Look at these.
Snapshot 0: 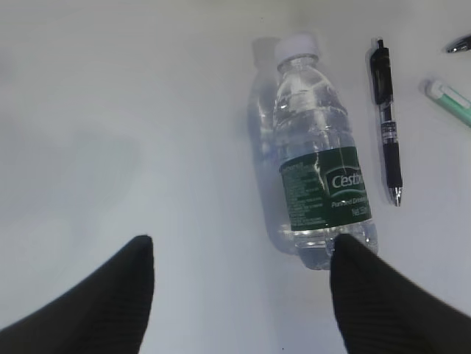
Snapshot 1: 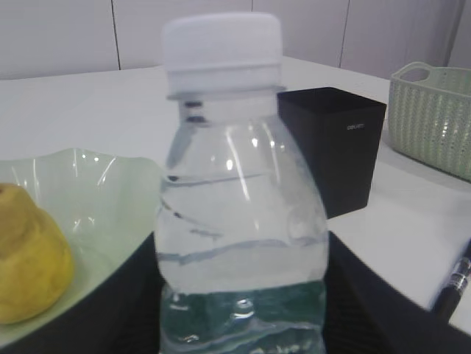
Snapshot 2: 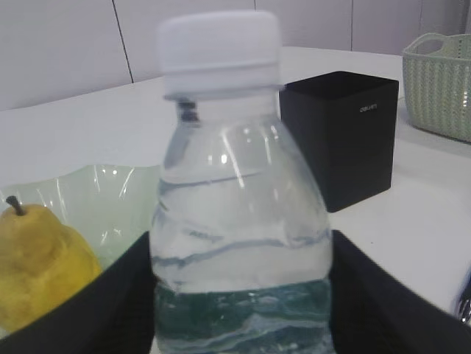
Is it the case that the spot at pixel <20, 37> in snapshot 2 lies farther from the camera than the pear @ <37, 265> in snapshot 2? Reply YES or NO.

YES.

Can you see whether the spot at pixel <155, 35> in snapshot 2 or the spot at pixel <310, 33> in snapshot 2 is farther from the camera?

The spot at pixel <310, 33> in snapshot 2 is the farther one.

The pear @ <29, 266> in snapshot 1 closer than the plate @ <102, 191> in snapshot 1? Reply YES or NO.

YES.

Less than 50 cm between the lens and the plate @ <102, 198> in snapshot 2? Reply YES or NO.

YES.

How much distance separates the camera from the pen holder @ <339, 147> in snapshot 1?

30.3 cm, roughly.

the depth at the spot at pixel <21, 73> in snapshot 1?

Maybe 74.5 cm.

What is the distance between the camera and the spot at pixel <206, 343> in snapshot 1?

That's 8.7 cm.

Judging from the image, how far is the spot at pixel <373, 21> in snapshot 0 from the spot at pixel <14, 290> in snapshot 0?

Approximately 37.9 cm.

